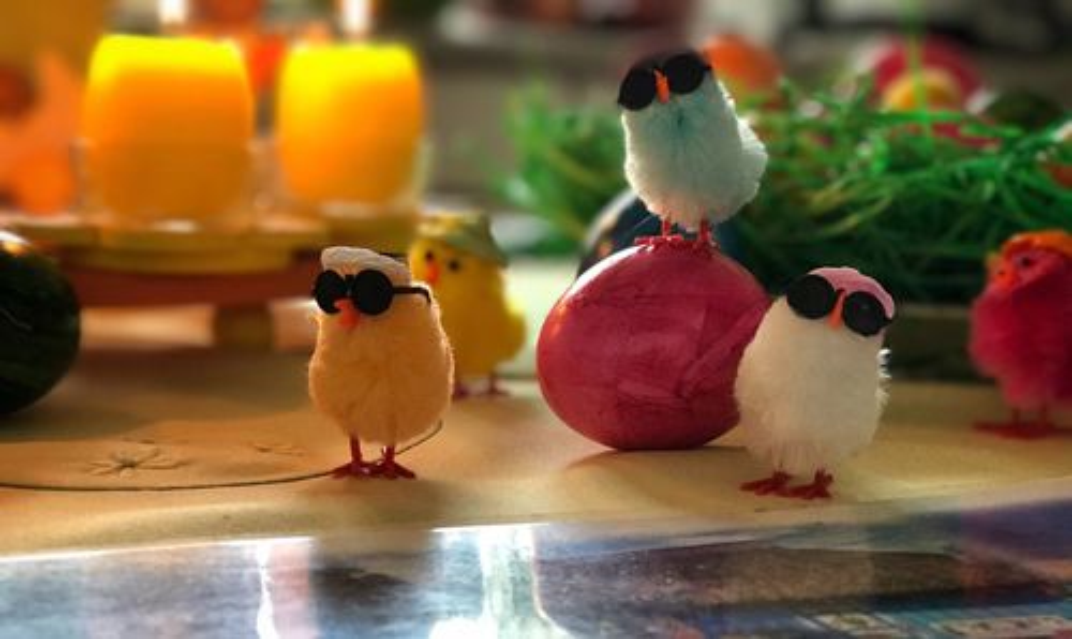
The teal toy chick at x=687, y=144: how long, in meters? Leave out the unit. 0.041
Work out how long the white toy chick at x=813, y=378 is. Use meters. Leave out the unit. 0.047
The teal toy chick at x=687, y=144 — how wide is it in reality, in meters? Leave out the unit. 0.027
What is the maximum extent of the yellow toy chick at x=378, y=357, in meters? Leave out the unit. 0.047
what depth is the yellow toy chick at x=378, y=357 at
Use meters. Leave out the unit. 0.532
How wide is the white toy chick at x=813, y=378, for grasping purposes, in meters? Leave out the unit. 0.030
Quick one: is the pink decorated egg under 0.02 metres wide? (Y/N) N.
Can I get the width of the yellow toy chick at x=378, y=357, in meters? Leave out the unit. 0.029
